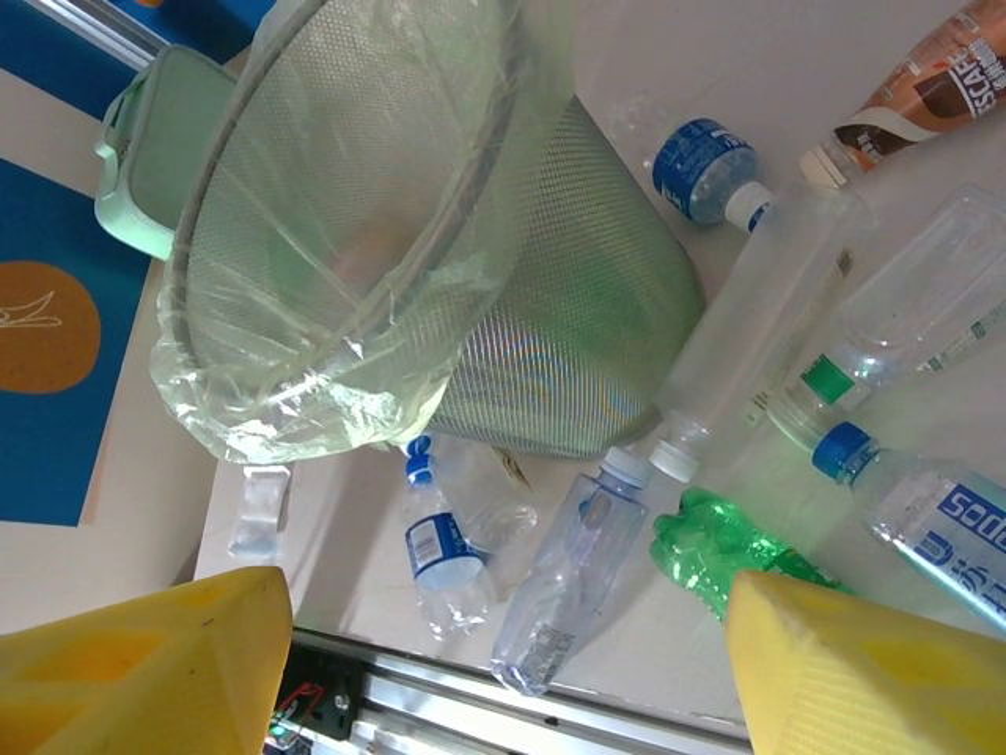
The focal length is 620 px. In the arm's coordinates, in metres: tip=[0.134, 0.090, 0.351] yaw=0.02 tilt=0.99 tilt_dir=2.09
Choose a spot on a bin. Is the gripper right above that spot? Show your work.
Bin: at (552, 315)
Spot straight below the gripper: (860, 605)
Error right in the image ~ -0.091 m
Error up in the image ~ 0.139 m
Image right, in the arm's axes = (cos(yaw), sin(yaw)) = (cos(0.02), sin(0.02)) = (1.000, 0.020)
Image up, in the arm's axes = (-sin(yaw), cos(yaw)) = (-0.020, 1.000)
Move = error right * image right + error up * image up = -0.091 * (1.000, 0.020) + 0.139 * (-0.020, 1.000) = (-0.094, 0.137) m
Target = tip + move = (0.134, 0.090) + (-0.094, 0.137) = (0.040, 0.227) m
Distance to move = sqrt((-0.094)**2 + 0.137**2) = 0.166 m
Lined up (within 0.02 m)? 0.166 >= 0.02, so no
